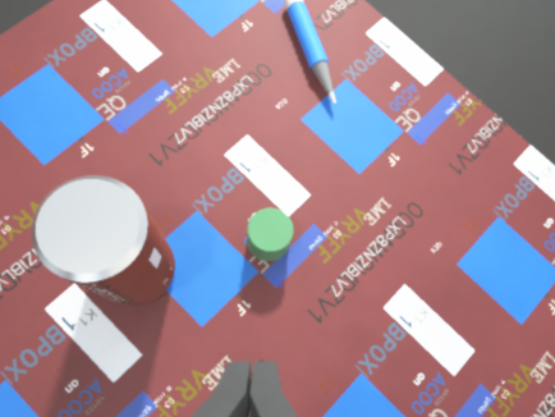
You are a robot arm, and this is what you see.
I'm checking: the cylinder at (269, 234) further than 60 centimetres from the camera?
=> no
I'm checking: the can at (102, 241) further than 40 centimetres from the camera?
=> no
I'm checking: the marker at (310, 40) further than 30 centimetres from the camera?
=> yes
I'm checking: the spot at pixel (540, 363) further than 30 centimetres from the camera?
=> yes
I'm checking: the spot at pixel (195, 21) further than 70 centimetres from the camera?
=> no
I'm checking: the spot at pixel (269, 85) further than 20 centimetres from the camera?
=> yes
